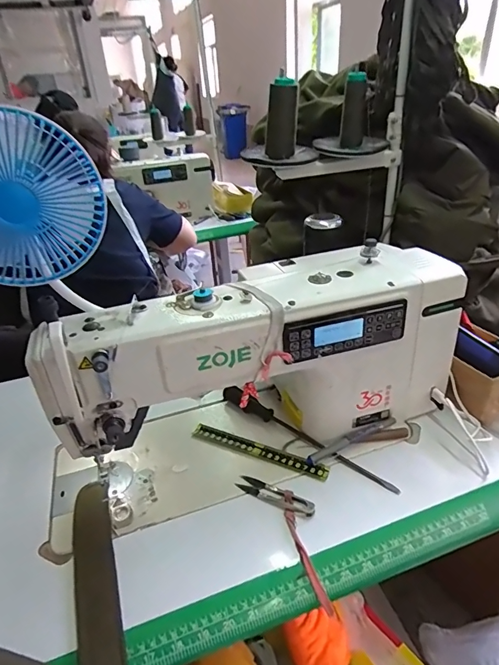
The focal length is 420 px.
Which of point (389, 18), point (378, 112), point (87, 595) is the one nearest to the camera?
point (87, 595)

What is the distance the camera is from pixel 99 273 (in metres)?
1.095

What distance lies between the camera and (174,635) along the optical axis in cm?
39.6

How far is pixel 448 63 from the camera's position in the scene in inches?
25.06

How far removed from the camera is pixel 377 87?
736 mm

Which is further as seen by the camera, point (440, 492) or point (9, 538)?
point (9, 538)

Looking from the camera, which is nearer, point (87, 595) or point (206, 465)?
point (87, 595)

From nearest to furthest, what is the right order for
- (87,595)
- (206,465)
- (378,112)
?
(87,595), (206,465), (378,112)

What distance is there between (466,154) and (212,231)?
940 mm

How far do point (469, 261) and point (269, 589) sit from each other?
647mm

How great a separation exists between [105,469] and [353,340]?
14.37 inches

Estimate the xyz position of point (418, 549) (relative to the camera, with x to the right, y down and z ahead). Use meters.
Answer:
(0.184, 0.236, 0.457)

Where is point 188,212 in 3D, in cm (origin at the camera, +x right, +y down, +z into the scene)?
(-22.7, -45.2, 157.6)

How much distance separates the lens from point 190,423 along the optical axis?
63.4cm

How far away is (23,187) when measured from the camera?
437mm

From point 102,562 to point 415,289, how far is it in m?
0.453

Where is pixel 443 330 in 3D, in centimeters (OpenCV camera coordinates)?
(24.9, -0.2, 53.8)

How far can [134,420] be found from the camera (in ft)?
1.587

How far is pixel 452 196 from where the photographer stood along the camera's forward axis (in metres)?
0.769

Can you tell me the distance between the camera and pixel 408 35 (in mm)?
656

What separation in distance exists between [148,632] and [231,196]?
58.67 inches

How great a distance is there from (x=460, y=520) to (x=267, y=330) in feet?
1.013

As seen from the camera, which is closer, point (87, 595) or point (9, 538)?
point (87, 595)
